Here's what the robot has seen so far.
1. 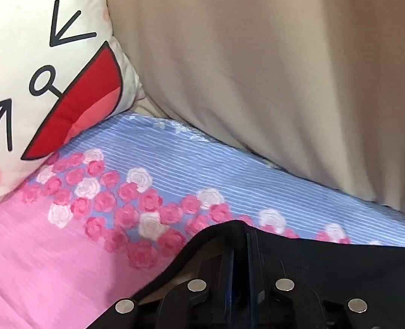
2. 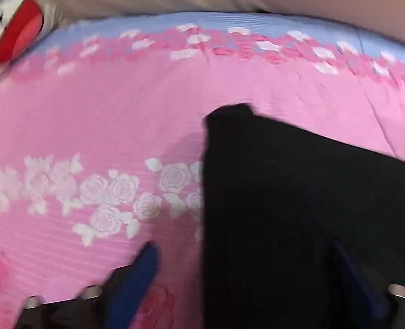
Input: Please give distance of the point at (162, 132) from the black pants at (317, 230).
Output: About 0.139 m apart.
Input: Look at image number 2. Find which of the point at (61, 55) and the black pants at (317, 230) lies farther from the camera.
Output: The point at (61, 55), it's more distant.
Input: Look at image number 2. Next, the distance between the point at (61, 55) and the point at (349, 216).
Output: About 0.494 m apart.
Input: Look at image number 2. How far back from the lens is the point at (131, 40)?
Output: About 0.337 m.
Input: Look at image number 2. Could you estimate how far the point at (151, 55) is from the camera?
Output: 0.289 m.
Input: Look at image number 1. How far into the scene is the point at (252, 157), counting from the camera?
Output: It's 0.393 m away.
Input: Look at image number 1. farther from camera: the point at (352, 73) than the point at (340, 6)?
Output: yep
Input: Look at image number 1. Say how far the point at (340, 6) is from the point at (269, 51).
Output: Estimated: 0.082 m.
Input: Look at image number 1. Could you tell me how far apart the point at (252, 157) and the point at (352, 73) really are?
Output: 0.240 m
